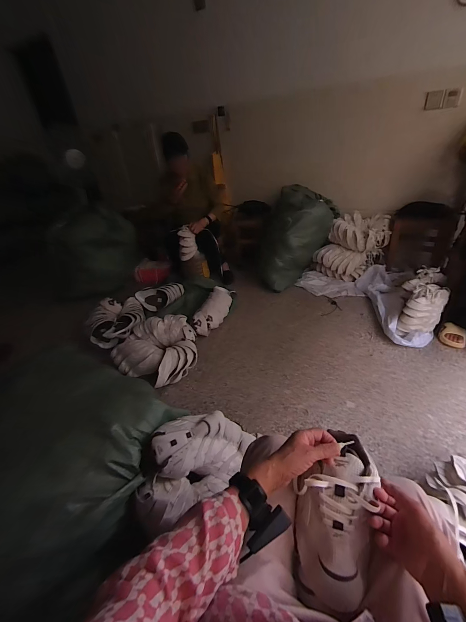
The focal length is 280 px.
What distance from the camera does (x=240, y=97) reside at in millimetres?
2084

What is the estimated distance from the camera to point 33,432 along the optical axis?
3.150 feet

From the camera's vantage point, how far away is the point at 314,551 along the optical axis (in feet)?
1.408

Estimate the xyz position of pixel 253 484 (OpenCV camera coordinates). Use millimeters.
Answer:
(32, 261, 413)

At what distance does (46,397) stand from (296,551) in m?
0.923

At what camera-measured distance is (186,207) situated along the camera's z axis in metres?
1.786

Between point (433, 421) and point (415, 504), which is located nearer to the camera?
point (415, 504)

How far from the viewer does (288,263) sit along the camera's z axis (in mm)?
1789

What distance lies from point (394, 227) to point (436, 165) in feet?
1.834

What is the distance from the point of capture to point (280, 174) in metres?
2.431

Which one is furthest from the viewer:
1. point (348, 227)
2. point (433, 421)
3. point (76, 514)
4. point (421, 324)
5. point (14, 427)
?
point (348, 227)

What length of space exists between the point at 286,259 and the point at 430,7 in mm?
1502

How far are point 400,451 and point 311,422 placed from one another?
303 mm

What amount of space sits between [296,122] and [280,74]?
12.80 inches

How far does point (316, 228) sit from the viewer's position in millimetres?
1683

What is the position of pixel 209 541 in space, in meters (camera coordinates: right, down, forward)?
(-0.029, 0.292, 0.349)

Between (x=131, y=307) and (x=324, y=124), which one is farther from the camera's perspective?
(x=324, y=124)

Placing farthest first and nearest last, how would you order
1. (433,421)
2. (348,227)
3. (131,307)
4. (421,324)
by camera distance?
(348,227)
(131,307)
(421,324)
(433,421)

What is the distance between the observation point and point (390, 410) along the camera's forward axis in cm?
106.3

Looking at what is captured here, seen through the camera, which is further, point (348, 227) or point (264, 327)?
point (348, 227)

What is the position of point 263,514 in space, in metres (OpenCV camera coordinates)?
(0.045, 0.299, 0.405)

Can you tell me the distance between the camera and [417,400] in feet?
3.524

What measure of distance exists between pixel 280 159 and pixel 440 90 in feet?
3.636
